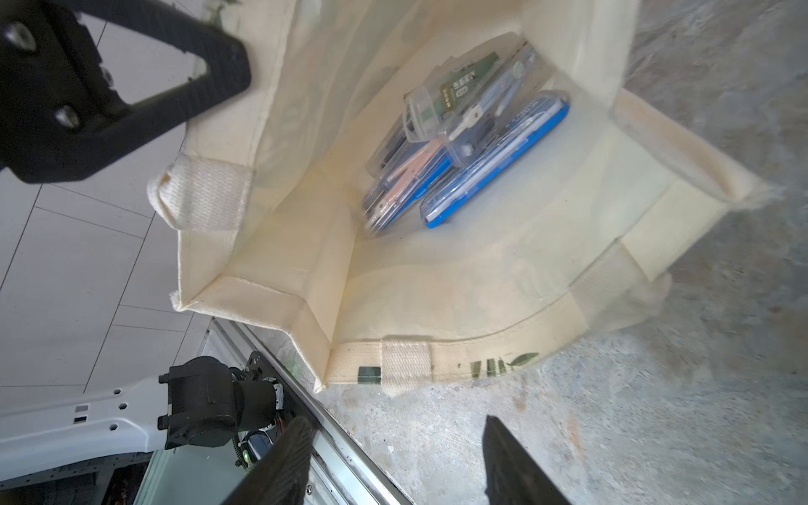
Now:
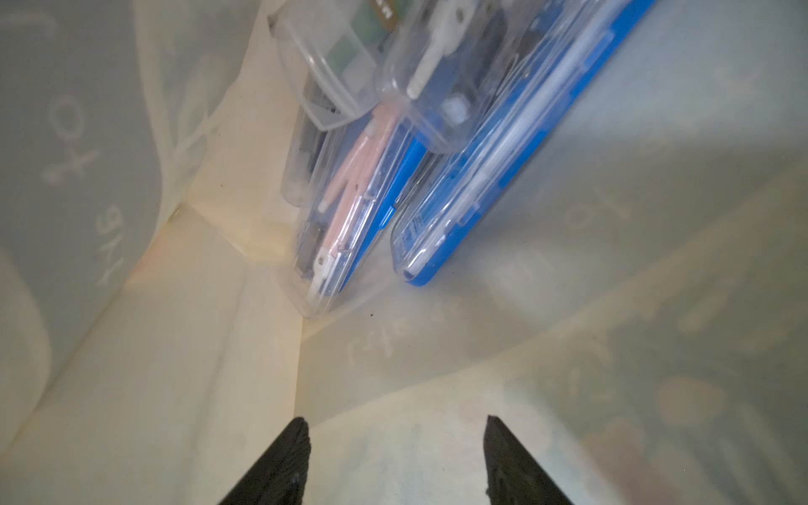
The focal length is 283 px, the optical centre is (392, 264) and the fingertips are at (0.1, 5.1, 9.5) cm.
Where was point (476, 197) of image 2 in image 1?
[466, 189]
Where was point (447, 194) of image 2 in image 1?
[455, 185]
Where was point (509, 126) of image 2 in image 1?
[487, 162]
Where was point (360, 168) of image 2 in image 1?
[416, 163]
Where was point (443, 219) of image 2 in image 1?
[451, 195]
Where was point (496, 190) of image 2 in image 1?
[476, 188]
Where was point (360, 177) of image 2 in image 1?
[415, 167]
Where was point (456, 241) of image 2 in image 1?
[454, 207]
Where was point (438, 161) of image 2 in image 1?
[454, 171]
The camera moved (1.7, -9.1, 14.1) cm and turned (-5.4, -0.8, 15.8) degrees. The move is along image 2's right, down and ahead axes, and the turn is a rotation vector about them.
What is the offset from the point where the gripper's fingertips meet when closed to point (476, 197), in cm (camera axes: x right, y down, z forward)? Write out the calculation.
Same point in image 1: (466, 189)
Lens distortion: small, but non-square pixels can throw off triangulation
Depth by eye ≈ 14.7 cm
Right of the camera ≈ 4.3 cm
Down from the camera ≈ -3.2 cm
From the fingertips = (right, down, depth) - fingertips = (4.3, -3.2, 14.7) - (0.1, 5.1, 9.5) = (4.2, -8.3, 5.2) cm
Between the fingers? no
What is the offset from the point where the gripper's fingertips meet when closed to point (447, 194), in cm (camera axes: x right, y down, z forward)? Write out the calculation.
Same point in image 1: (455, 185)
Lens distortion: small, but non-square pixels can throw off triangulation
Depth by eye ≈ 15.2 cm
Right of the camera ≈ 2.9 cm
Down from the camera ≈ -3.5 cm
From the fingertips = (right, down, depth) - fingertips = (2.9, -3.5, 15.2) - (0.1, 5.1, 9.5) = (2.8, -8.6, 5.7) cm
Between the fingers? no
